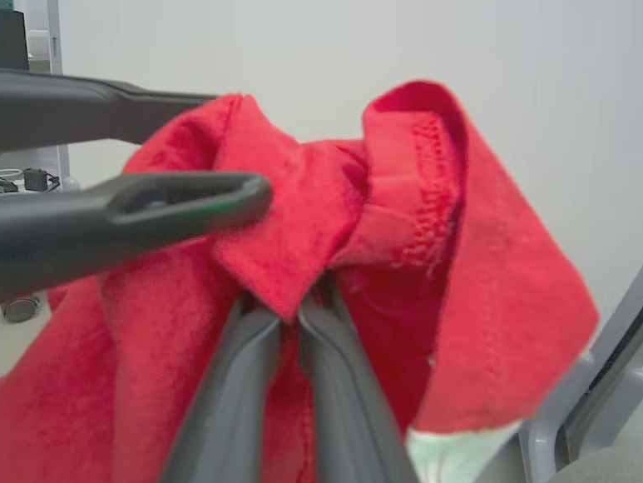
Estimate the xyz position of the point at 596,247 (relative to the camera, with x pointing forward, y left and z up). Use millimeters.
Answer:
(553, -362, -8)

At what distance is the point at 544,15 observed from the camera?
18.47 inches

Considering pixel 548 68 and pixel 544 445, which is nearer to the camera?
pixel 548 68

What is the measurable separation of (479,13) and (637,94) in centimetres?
20.2

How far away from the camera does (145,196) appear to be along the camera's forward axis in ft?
0.219

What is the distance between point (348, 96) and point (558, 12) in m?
0.260

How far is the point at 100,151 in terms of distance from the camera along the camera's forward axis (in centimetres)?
74.5

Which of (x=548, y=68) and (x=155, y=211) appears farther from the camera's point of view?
(x=548, y=68)

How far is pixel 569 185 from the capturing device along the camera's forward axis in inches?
20.95

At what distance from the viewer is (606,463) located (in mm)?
369

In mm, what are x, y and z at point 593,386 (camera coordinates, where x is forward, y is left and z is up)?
(641, -417, -223)

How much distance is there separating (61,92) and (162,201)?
0.045m

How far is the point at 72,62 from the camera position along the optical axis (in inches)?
27.01

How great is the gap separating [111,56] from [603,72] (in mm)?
716

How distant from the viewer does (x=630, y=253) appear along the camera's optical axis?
542 mm

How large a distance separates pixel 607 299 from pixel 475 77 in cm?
35.2

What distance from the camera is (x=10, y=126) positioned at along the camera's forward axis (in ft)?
0.291

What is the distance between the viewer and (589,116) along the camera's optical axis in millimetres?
496

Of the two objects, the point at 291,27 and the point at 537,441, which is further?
the point at 537,441

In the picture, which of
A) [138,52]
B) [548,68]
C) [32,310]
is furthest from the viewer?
[32,310]

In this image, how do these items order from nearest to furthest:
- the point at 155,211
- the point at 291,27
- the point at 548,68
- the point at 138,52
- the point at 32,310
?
the point at 155,211 → the point at 548,68 → the point at 291,27 → the point at 138,52 → the point at 32,310

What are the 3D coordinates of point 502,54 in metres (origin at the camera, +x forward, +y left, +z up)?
(0.497, -0.218, 0.226)

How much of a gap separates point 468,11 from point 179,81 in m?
0.433
